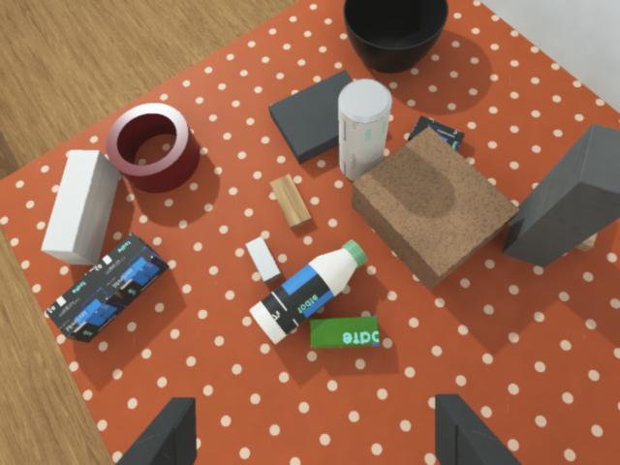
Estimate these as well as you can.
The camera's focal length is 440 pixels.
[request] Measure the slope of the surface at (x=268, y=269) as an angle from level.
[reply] 0°
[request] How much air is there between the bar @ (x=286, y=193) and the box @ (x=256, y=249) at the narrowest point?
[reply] 0.035m
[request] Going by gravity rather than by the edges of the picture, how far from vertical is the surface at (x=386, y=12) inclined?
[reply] 24°
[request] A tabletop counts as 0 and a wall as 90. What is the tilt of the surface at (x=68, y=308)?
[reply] 0°
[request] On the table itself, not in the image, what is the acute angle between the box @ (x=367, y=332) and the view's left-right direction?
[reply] 2°
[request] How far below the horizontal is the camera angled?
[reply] 69°
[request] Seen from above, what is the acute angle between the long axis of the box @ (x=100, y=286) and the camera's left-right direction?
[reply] 46°
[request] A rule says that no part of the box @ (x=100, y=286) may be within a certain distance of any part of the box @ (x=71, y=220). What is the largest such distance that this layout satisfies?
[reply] 0.026m
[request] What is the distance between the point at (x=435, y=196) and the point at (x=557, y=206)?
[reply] 0.122m
